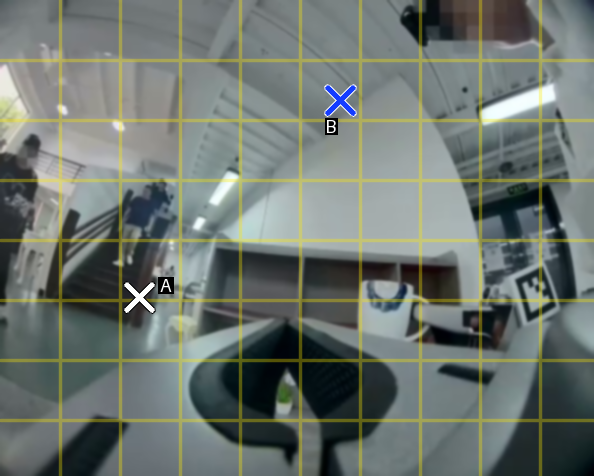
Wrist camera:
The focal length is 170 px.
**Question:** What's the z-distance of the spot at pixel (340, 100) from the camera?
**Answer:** 4.7 ft

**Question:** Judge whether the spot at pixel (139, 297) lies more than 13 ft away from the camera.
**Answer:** no

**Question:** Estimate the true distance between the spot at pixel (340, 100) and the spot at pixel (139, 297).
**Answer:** 12.0 ft

